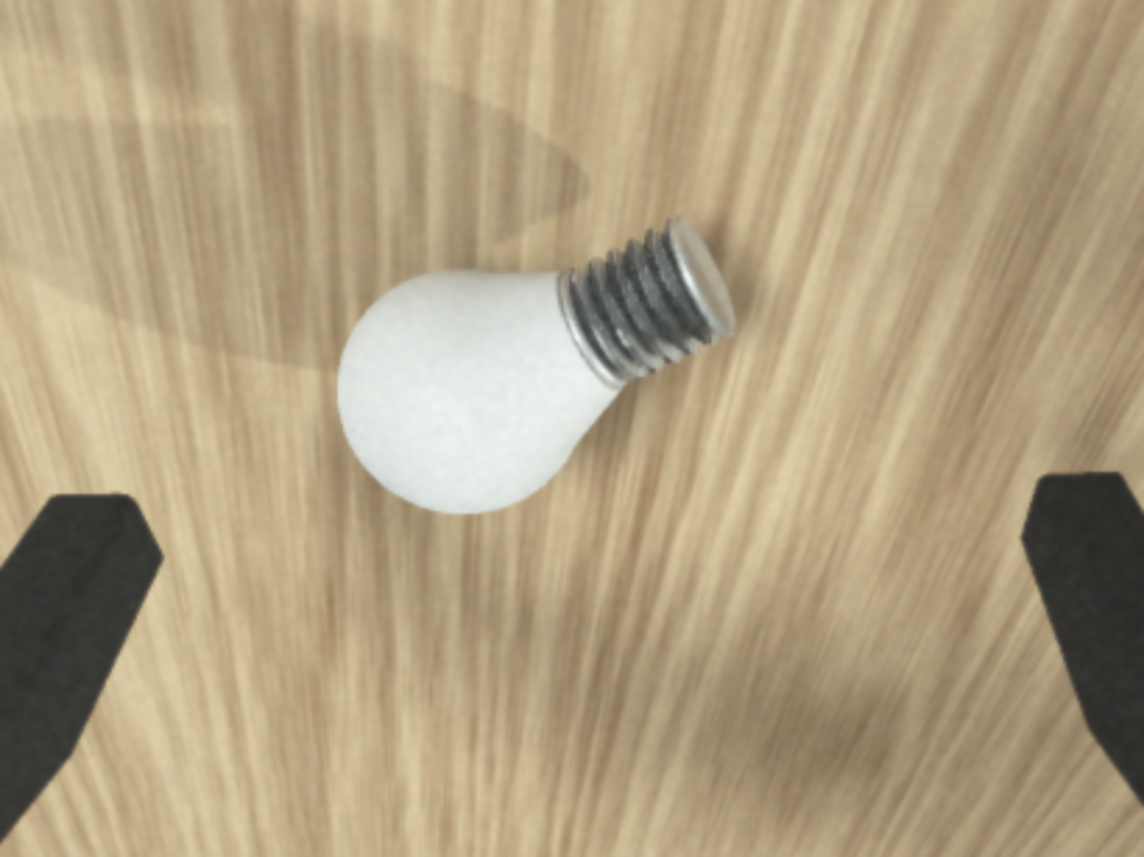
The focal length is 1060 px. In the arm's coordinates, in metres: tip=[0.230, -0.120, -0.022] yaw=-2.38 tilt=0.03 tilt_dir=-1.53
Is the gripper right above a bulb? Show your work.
Bulb: pixel (517, 364)
Where the gripper would land: (594, 415)
Error right in the picture ≈ -0.009 m
Error up in the picture ≈ 0.010 m
Picture right, in the arm's axes = (cos(yaw), sin(yaw)) = (cos(-2.38), sin(-2.38)) = (-0.724, -0.690)
Picture up, in the arm's axes = (-sin(yaw), cos(yaw)) = (0.690, -0.724)
Move = error right × picture right + error up × picture up = -0.009 × (-0.724, -0.690) + 0.010 × (0.690, -0.724) = (0.013, -0.001) m
Target = tip + move = (0.230, -0.120) + (0.013, -0.001) = (0.243, -0.121) m
Length of the move = √(0.013² + (-0.001)²) = 0.013 m
Lined up (within 0.02 m)? 0.013 < 0.02, so yes
